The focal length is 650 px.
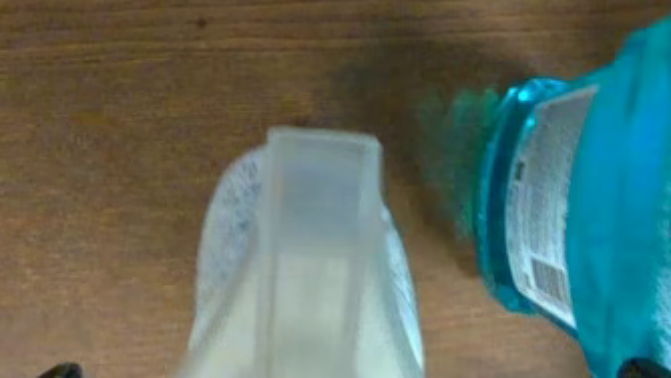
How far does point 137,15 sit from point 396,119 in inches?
4.04

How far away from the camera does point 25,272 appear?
0.242 metres

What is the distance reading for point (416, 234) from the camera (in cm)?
24.1

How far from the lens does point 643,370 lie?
0.087m

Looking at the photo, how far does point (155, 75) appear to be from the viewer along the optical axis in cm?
24.0

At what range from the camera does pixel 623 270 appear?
0.112 meters

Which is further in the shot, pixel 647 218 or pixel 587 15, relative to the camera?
pixel 587 15

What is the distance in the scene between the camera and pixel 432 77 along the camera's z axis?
240mm

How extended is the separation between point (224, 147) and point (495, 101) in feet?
0.333

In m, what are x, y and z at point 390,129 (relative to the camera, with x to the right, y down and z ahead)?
(0.020, -0.022, 0.240)

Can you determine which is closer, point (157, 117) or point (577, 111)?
point (577, 111)

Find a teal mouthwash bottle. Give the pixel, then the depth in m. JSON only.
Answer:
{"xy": [659, 206], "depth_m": 0.105}

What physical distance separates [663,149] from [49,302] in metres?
0.214

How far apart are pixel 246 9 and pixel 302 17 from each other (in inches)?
0.82

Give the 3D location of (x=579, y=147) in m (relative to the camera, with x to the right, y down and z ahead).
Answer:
(0.050, -0.008, 0.131)

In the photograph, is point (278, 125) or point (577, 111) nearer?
point (577, 111)

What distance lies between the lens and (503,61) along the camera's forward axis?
23.9cm

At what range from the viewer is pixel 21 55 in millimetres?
240
